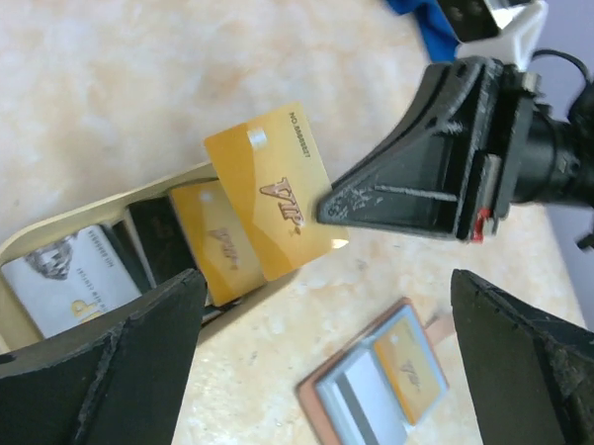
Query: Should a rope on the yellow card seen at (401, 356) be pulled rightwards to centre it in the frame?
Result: No
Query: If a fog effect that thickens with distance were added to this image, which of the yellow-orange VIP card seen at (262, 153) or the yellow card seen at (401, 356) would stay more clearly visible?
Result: The yellow-orange VIP card
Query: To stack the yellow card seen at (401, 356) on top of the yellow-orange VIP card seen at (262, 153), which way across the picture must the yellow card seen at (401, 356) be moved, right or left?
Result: Left
